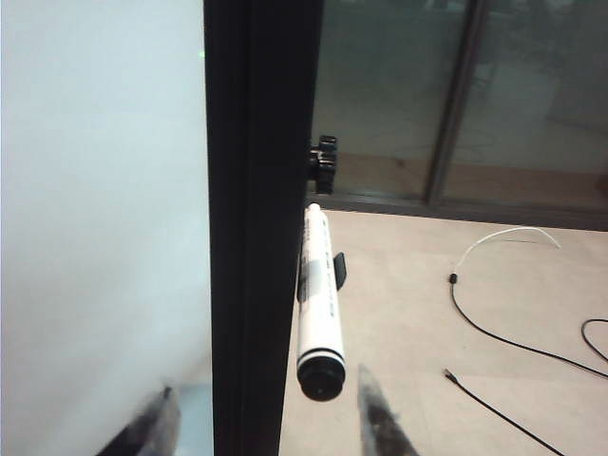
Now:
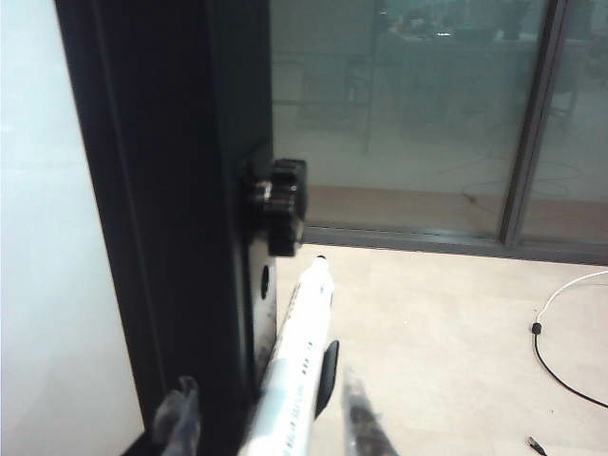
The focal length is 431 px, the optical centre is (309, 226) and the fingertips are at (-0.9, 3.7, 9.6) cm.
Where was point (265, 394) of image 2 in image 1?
[310, 276]
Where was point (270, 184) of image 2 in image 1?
[320, 152]
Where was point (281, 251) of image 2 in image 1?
[324, 191]
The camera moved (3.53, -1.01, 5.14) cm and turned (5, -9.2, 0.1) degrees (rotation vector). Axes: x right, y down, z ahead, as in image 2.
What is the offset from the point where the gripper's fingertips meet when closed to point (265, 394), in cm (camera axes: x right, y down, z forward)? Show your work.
In image 1: (310, 276)
Lens distortion: small
Corrected for the turn = (310, 276) rotated by (-5, 9.2, -0.1) degrees = (381, 316)
Shift in x = 381 − 265 = 116 px
Pixels from centre = 381 − 309 = 72 px
Depth = (focal length × move right − pixels from centre × move ahead) ÷ shift = (431 × 3.53 − 72 × 5.14) ÷ 116 = (1521.43 − 370.08) ÷ 116 = 1151.35 ÷ 116 = 9.9 cm
Right of the camera = (x − centre x) × depth ÷ focal length = (265 − 309) × 9.9 ÷ 431 = -1.0 cm
Down from the camera = (y − centre y) × depth ÷ focal length = (394 − 226) × 9.9 ÷ 431 = 3.9 cm
From the fingertips = (right, down, depth) − fingertips = (-1.0, 3.9, 9.9) − (-0.9, 3.7, 9.6) = (-0.1, 0.2, 0.3) cm
Is that point where the fingertips would close? yes
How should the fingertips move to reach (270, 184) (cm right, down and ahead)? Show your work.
In image 1: (320, 152)
Lens distortion: small
Corrected for the turn = (320, 152) rotated by (-5, 9.2, -0.1) degrees = (390, 189)
Shift in x = 390 − 270 = 120 px
Pixels from centre = 390 − 309 = 81 px
Depth = (focal length × move right − pixels from centre × move ahead) ÷ shift = (431 × 3.53 − 81 × 5.14) ÷ 120 = (1521.43 − 416.34) ÷ 120 = 1105.09 ÷ 120 = 9.2 cm
Right of the camera = (x − centre x) × depth ÷ focal length = (270 − 309) × 9.2 ÷ 431 = -0.8 cm
Down from the camera = (y − centre y) × depth ÷ focal length = (184 − 226) × 9.2 ÷ 431 = -0.9 cm
From the fingertips = (right, down, depth) − fingertips = (-0.8, -0.9, 9.2) − (-0.9, 3.7, 9.6) = (0.1, -4.6, -0.4) cm
Is that point where the fingertips would close? no
